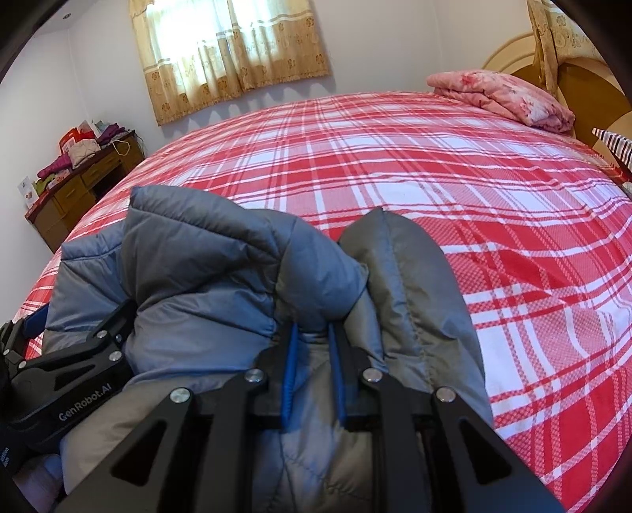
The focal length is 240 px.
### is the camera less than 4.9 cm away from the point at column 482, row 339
No.

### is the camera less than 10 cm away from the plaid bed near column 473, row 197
No.

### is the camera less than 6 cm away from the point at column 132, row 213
No.

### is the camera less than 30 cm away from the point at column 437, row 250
Yes.

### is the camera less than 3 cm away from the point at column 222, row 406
No.

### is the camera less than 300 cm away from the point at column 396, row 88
Yes.

